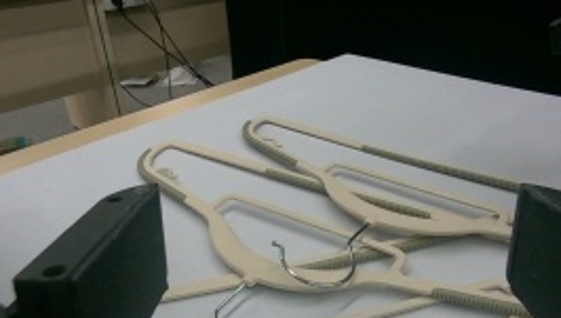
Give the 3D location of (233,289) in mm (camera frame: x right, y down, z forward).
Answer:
(-30, 84, 292)

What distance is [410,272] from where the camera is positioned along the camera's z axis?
296 millimetres

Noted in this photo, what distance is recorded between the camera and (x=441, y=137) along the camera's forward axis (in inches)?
18.35

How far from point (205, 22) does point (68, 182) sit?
1.454m

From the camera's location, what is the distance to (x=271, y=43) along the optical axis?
1481 millimetres

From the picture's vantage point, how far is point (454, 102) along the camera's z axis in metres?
0.545

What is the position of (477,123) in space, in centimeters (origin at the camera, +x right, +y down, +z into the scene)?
(21.5, -3.9, 49.1)

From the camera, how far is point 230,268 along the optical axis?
0.310 metres

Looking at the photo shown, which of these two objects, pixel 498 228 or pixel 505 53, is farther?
pixel 505 53

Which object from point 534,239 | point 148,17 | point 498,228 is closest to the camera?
point 534,239

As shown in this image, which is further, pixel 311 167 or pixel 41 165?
pixel 41 165

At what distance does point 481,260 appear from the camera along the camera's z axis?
30.1 centimetres

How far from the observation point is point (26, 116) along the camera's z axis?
2112 millimetres

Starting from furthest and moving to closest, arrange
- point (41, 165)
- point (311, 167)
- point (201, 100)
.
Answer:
point (201, 100)
point (41, 165)
point (311, 167)

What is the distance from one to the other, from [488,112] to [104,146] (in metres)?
0.424

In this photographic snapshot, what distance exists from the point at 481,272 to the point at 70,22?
1532 mm

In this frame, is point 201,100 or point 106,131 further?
point 201,100

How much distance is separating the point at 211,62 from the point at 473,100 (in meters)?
1.521

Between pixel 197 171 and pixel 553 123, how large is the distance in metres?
0.378

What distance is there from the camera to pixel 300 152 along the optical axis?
454 millimetres

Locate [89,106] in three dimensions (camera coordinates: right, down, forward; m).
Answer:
(-0.737, -0.203, 1.812)

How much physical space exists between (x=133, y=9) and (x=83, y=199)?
134.1cm

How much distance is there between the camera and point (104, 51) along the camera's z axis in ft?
5.193
